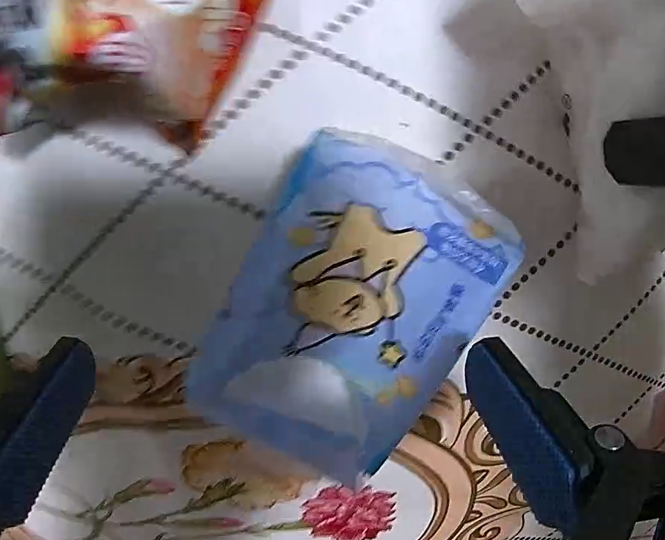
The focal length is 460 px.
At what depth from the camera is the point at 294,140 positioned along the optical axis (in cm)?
13.3

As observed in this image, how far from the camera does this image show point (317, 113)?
131 millimetres

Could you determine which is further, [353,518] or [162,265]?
[353,518]

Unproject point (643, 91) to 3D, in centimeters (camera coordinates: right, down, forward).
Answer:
(7.1, -3.6, 7.9)

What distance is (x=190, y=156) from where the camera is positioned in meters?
0.131

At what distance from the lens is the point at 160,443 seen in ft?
0.534

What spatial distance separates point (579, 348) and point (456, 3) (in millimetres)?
140

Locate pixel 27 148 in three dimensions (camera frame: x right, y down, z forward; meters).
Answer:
(-0.102, -0.038, 0.124)

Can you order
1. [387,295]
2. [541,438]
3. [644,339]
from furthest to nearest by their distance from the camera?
[644,339]
[387,295]
[541,438]

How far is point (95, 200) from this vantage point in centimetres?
13.2

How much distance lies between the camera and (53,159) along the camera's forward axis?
126mm

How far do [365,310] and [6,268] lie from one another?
128 mm

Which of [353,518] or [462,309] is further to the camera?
[353,518]

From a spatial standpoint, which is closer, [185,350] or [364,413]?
[364,413]

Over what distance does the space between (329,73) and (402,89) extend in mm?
23

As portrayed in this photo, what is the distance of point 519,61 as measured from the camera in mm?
131

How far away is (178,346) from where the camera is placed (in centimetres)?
15.0

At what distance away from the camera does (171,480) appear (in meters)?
0.169

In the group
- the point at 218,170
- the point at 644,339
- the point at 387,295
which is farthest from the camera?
the point at 644,339

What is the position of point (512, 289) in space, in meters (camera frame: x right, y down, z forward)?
(0.065, 0.009, 0.156)

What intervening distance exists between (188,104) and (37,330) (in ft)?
0.337

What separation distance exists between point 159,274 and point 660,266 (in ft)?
0.660

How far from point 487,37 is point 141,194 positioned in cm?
12.4
